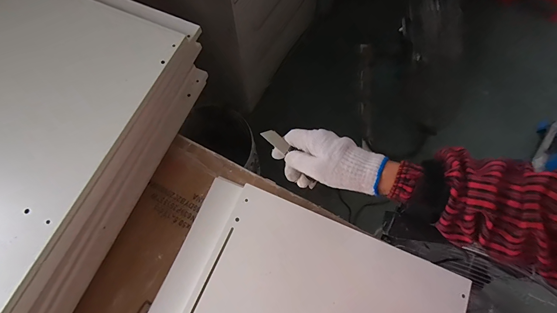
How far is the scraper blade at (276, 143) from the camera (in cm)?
41.3
